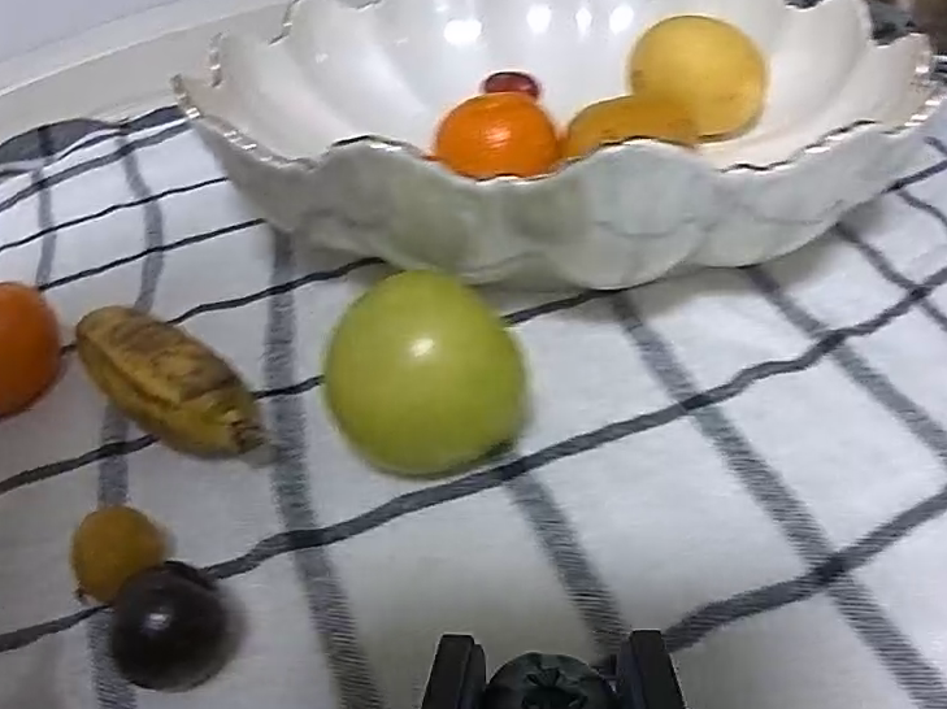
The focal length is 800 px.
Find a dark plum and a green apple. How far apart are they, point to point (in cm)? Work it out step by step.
Dark plum: pixel (166, 623), depth ≈ 14.4 cm
Green apple: pixel (424, 370), depth ≈ 17.3 cm
Difference across the image ≈ 7.1 cm
Depth difference = 17.3 - 14.4 = 2.9 cm
Total distance = √(difference across the image² + depth difference²) = √(7.1² + 2.9²) = 7.7 cm
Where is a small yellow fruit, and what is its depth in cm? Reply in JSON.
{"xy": [117, 547], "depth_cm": 16.3}
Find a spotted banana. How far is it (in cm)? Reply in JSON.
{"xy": [166, 381], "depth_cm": 19.2}
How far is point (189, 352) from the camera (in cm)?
20.1
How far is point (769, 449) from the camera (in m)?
0.202
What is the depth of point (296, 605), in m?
0.171
